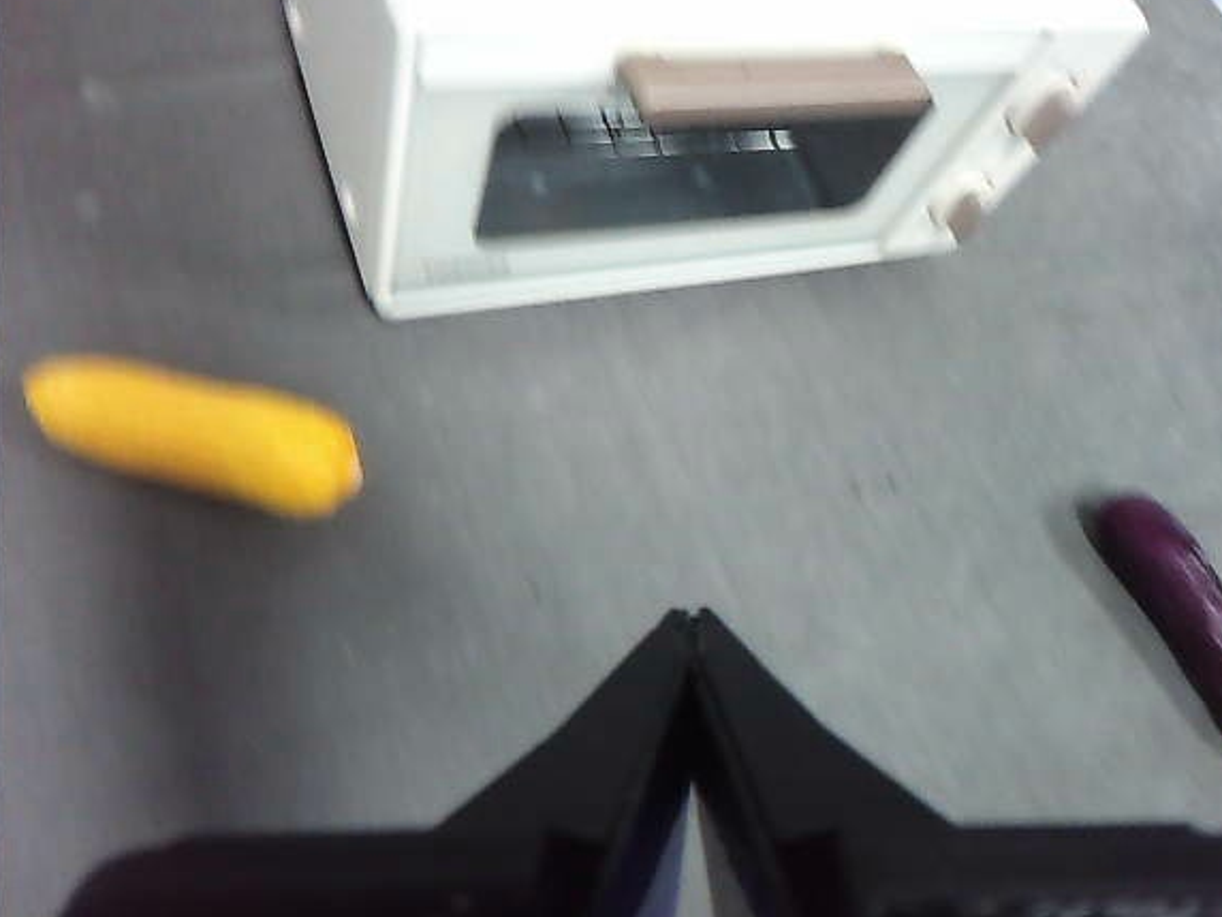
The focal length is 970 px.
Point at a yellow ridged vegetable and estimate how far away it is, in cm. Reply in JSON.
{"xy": [257, 445], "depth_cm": 40.6}
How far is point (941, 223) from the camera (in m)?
0.576
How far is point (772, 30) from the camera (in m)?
0.377
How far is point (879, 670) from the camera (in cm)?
49.1
